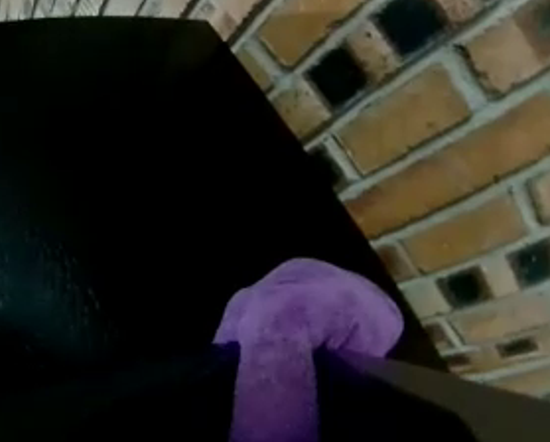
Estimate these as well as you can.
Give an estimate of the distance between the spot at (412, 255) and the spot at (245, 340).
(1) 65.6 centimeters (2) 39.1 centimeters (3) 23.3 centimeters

3

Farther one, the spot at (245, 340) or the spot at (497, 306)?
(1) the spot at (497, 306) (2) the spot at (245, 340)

1

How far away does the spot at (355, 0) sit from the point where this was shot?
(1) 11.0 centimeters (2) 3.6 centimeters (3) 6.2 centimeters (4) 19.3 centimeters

4

